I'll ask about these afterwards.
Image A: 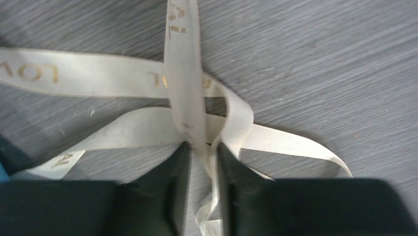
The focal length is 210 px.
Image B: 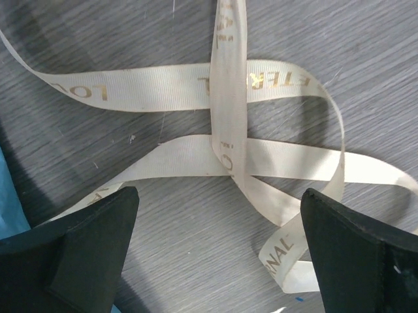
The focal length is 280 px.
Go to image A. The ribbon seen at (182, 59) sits 0.112 m from the camera.
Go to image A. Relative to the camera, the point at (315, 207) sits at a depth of 0.032 m.
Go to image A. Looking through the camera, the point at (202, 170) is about 0.166 m away.
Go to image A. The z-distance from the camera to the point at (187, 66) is 0.114 m.
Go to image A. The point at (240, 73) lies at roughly 0.123 m from the camera.
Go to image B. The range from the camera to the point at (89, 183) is 0.165 m.
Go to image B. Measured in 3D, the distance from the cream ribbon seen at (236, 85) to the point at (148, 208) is 0.091 m.
